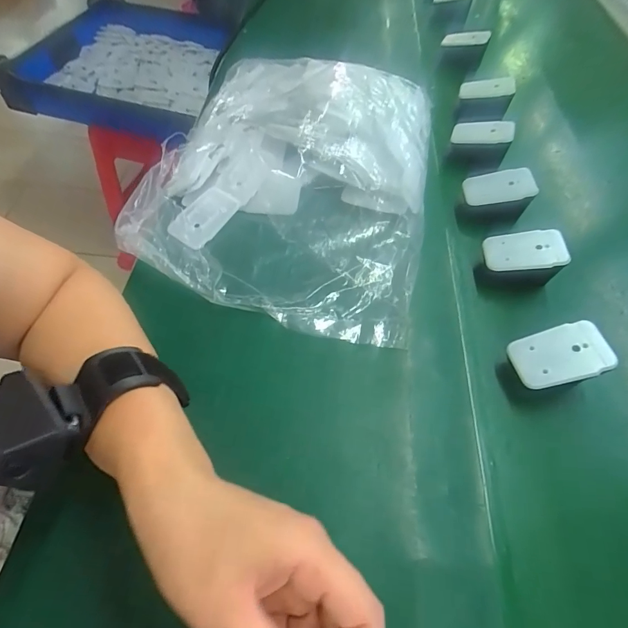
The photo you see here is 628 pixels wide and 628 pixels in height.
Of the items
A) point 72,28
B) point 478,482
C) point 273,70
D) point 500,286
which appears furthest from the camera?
point 72,28

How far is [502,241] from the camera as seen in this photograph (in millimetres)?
381

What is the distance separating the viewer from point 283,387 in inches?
13.37

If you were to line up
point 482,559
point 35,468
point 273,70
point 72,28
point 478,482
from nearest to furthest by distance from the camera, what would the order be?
point 35,468 < point 482,559 < point 478,482 < point 273,70 < point 72,28

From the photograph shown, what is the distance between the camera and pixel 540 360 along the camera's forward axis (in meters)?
0.31

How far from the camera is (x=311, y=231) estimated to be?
1.343 ft

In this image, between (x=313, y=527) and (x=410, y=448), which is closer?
(x=313, y=527)

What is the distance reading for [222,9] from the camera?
3.501ft

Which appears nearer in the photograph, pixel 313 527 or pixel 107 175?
pixel 313 527

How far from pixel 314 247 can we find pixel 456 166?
0.21 meters

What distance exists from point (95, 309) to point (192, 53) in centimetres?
96.6

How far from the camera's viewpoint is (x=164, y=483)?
0.605 ft

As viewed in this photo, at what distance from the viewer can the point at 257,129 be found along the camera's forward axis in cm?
43.7

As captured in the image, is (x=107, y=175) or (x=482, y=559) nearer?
(x=482, y=559)

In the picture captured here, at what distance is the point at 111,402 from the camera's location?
0.22 meters

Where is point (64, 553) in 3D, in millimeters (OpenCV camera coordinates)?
(-152, 146, 249)

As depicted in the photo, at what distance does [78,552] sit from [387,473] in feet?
0.66

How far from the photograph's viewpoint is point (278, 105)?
43.3 cm

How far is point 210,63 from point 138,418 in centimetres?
103.2

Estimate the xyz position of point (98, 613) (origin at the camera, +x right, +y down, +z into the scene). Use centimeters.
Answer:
(-12.8, 17.8, 24.3)

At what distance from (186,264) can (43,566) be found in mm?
228

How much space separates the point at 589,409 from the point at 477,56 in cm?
56.8

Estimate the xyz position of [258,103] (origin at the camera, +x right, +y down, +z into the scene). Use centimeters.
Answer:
(-6.0, -23.1, 44.7)
